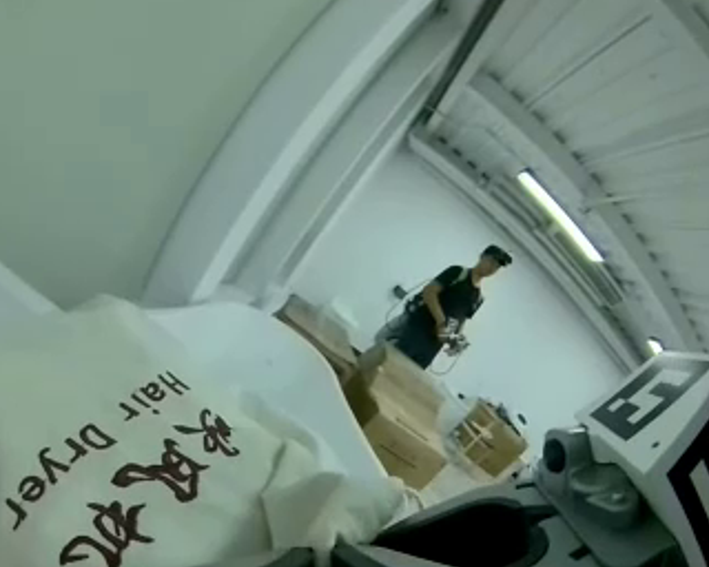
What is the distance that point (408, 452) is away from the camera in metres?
1.687

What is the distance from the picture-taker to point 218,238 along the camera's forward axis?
101.2 centimetres

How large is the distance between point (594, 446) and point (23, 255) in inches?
30.62

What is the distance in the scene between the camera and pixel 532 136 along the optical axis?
9.171 ft

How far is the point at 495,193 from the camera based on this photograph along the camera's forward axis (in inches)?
159.74

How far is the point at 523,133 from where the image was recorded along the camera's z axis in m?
2.792

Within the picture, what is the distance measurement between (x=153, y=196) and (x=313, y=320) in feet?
4.360

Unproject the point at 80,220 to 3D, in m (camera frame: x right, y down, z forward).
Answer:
(-0.540, -0.160, 0.570)

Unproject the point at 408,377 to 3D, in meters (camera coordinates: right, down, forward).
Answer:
(0.366, 0.607, 2.134)

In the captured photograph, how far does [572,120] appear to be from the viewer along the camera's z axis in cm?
248.3

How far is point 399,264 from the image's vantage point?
4.387 meters

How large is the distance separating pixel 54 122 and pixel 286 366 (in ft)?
4.266

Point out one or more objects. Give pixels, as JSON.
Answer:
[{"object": "person", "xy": [450, 306]}]

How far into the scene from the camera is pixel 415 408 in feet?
6.579

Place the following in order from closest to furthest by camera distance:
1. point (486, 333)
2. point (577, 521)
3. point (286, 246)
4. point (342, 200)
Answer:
point (577, 521) → point (286, 246) → point (342, 200) → point (486, 333)

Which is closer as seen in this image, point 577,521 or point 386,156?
point 577,521

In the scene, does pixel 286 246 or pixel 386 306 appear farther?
pixel 386 306

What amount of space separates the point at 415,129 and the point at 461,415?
11.670ft
